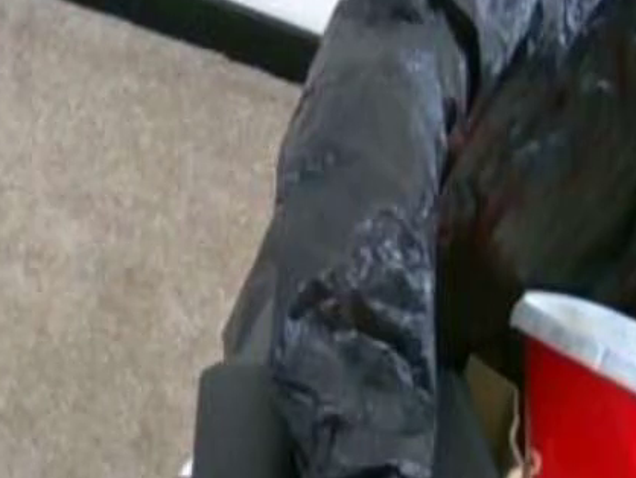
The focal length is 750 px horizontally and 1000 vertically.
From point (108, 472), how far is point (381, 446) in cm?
48.5

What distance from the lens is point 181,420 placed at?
591 mm

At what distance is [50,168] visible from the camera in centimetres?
65.7

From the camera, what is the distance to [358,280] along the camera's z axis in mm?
109

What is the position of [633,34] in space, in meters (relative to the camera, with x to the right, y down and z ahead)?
(0.068, -0.033, 0.173)

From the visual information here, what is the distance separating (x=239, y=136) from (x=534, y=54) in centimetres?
63.4

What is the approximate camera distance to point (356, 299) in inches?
4.26

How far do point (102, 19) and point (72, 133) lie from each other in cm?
13.4

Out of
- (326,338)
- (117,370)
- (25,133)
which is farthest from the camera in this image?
(25,133)

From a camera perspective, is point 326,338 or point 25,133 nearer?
point 326,338

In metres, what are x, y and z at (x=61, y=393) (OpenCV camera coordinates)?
(-0.199, 0.089, 0.556)

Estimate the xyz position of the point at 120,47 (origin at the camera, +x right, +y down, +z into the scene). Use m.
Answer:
(-0.204, -0.146, 0.772)

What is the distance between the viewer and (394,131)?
0.409 feet

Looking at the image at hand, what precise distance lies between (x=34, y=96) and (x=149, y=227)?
0.15 meters

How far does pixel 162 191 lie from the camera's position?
27.62 inches

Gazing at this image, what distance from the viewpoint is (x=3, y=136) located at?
2.144ft

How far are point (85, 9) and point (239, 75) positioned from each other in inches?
6.64

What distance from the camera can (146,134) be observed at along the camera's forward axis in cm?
72.8

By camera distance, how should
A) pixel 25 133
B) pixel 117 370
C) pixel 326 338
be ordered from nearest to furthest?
1. pixel 326 338
2. pixel 117 370
3. pixel 25 133

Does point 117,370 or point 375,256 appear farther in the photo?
point 117,370

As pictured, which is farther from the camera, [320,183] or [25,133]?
[25,133]

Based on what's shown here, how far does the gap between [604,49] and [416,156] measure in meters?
0.07

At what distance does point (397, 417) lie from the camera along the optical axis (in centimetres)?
10.3
